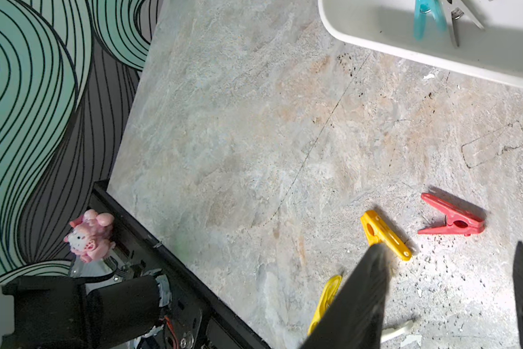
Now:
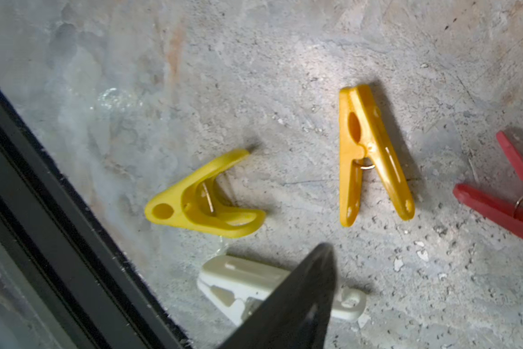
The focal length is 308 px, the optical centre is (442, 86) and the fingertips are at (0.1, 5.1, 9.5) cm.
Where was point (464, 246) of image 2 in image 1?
[440, 260]
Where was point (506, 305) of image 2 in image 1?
[473, 280]
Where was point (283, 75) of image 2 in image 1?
[342, 229]
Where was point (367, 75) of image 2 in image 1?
[371, 205]
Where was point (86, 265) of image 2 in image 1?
out of view
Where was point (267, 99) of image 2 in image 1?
[340, 244]
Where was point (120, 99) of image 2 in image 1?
[286, 287]
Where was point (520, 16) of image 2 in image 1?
[411, 143]
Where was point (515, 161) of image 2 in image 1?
[434, 204]
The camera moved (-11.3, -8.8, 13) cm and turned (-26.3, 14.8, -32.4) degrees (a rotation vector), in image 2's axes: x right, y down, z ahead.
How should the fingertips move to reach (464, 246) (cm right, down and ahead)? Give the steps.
In image 1: (440, 260)
Lens distortion: small
Without the rotation = (440, 260) rotated by (26.3, -14.8, 32.4) degrees = (316, 67)
Disparity in y = 67 − 246 = -179 px
Pixels from centre = 67 − 86 = -19 px
Depth = (focal length × move down − pixels from centre × move ahead) ÷ disparity = (308 × (-8.8) − (-19) × 13) ÷ (-179) = (-2710.4 − (-247)) ÷ (-179) = -2463.4 ÷ (-179) = 13.8 cm
Right of the camera ≈ 1.0 cm
Down from the camera ≈ 6.6 cm
Offset = (right, down, depth) − fingertips = (1.0, 6.6, 13.8) − (0.1, 5.1, 9.5) = (0.9, 1.5, 4.3) cm
Between the fingers? no
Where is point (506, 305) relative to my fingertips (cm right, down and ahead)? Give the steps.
In image 1: (473, 280)
Lens distortion: small
Without the rotation = (473, 280) rotated by (26.3, -14.8, 32.4) degrees = (336, 95)
Disparity in y = 95 − 305 = -210 px
Pixels from centre = 95 − 86 = 9 px
Depth = (focal length × move down − pixels from centre × move ahead) ÷ disparity = (308 × (-8.8) − 9 × 13) ÷ (-210) = (-2710.4 − 117) ÷ (-210) = -2827.4 ÷ (-210) = 13.5 cm
Right of the camera ≈ 2.8 cm
Down from the camera ≈ 9.0 cm
Offset = (right, down, depth) − fingertips = (2.8, 9.0, 13.5) − (0.1, 5.1, 9.5) = (2.7, 3.9, 4.0) cm
Between the fingers? no
